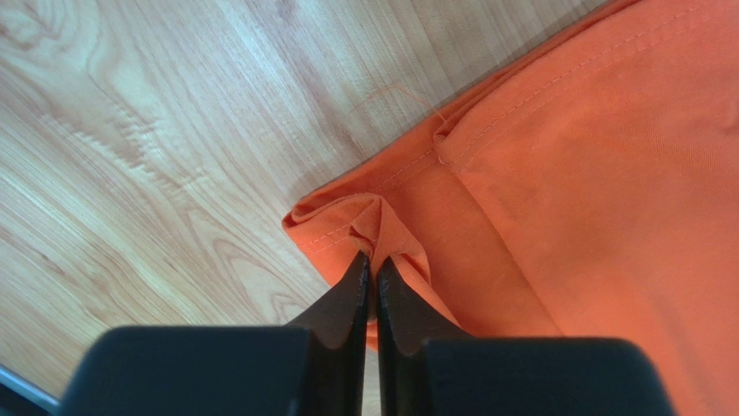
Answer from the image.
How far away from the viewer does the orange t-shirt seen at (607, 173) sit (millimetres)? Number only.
179

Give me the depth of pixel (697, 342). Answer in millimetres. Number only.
235

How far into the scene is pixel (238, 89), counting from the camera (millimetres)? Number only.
155

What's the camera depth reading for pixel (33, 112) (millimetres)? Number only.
156

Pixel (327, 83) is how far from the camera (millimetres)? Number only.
155

